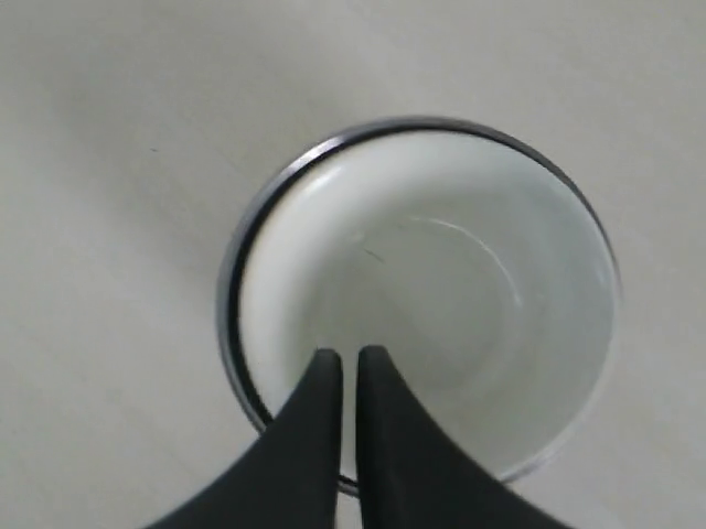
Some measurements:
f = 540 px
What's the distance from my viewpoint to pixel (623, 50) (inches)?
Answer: 11.9 in
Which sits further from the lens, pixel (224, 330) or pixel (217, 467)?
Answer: pixel (217, 467)
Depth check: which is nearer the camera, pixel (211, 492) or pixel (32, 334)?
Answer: pixel (211, 492)
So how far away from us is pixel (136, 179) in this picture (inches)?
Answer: 11.4 in
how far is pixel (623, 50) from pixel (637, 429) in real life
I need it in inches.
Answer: 7.9 in
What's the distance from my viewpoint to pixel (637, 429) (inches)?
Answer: 10.0 in
